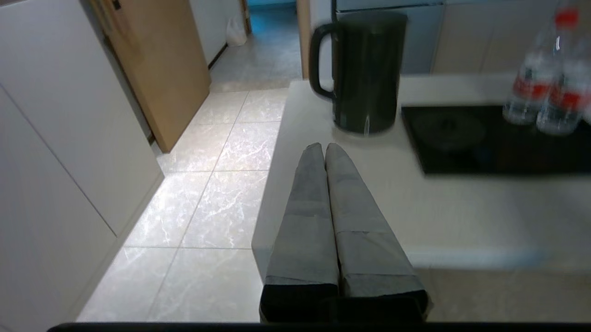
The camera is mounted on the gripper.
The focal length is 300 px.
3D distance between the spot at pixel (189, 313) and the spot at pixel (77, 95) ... 106.0 centimeters
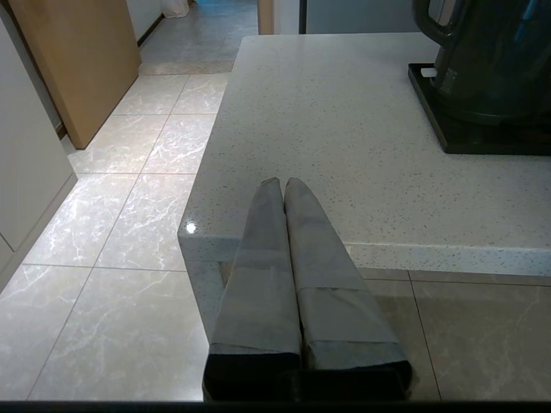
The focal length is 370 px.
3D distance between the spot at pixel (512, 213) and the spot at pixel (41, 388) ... 130.6 centimeters
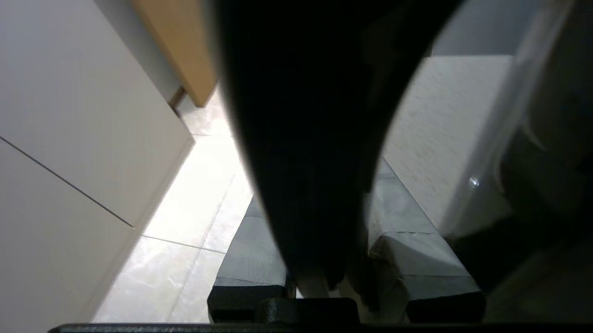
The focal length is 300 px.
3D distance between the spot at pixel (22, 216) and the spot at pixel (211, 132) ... 93.0 centimeters
